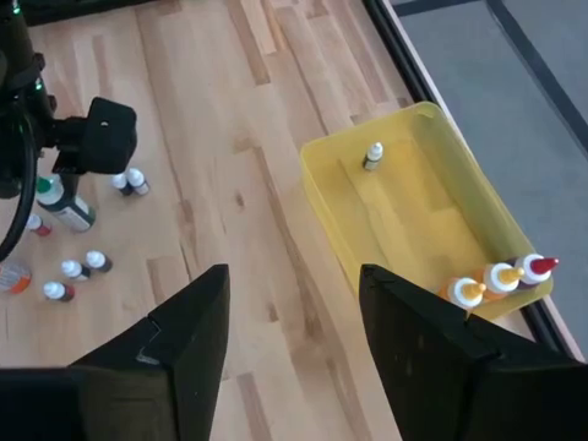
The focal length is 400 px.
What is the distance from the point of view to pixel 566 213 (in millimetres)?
1503

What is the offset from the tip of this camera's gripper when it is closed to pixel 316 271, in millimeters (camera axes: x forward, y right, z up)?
(370, 24, -43)

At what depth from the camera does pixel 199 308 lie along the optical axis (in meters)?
0.078

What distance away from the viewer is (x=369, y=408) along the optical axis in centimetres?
43.2

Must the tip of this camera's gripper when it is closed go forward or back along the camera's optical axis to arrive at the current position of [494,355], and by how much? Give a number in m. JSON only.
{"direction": "back", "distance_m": 0.044}

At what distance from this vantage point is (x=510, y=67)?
68.26 inches

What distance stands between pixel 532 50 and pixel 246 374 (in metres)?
1.940

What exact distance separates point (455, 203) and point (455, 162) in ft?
0.173

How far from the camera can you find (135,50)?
1.877 feet

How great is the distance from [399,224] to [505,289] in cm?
15.0

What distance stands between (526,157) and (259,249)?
57.41 inches

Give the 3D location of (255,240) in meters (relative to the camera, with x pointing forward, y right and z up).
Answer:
(0.486, -0.048, -0.024)

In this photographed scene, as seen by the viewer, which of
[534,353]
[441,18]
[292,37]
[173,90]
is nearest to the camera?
[534,353]

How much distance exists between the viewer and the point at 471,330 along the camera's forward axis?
74 millimetres

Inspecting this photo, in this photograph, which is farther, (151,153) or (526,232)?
(526,232)

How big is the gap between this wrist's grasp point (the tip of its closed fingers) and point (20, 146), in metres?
0.271

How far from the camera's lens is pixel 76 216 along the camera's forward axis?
1.433ft

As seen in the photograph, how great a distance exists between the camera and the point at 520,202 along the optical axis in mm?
1503

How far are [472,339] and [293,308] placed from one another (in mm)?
401

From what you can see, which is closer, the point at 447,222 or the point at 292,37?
the point at 447,222

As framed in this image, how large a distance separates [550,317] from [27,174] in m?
0.537

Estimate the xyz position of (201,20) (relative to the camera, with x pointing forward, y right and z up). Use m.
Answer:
(0.602, -0.143, 0.309)

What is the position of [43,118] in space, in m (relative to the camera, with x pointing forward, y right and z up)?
(0.312, -0.206, 0.084)

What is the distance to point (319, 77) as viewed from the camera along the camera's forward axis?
579 millimetres

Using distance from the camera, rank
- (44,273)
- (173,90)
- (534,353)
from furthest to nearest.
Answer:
(173,90) > (44,273) > (534,353)

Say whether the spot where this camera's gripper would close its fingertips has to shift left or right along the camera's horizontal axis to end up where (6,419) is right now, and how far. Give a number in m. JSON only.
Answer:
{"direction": "left", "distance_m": 0.029}

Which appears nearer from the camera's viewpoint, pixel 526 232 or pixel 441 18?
pixel 526 232
